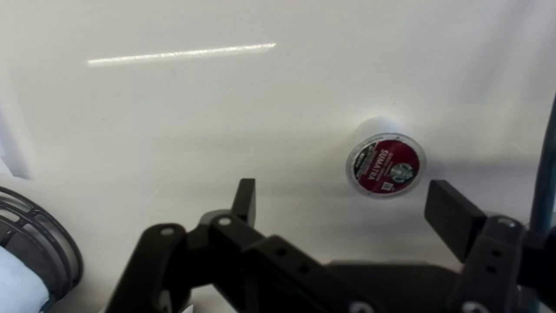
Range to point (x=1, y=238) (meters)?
About 0.323 m from the camera.
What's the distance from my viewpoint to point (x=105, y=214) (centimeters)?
About 33.7 cm from the camera.
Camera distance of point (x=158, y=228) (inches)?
4.2 in, roughly.
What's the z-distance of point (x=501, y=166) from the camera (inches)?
I'd estimate 9.4 in.
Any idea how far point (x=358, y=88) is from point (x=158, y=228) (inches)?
Somewhere around 6.9 in.
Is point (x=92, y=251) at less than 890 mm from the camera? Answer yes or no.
Yes
